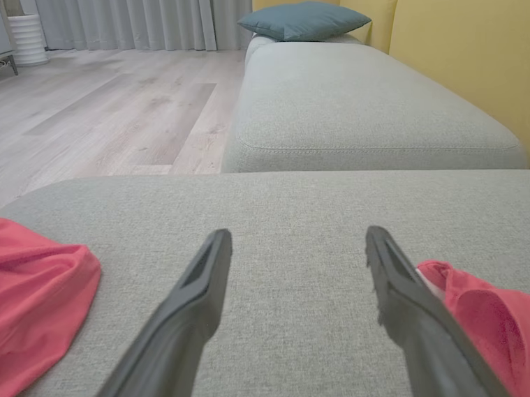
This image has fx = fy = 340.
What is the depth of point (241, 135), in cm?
61.3
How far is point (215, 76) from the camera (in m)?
2.446
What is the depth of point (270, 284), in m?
0.245
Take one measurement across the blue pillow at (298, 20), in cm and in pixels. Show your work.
Actual size: about 65.0 cm
Edge pixels: (239, 20), (370, 20)
Size in pixels = 370 - 239 = 131 px
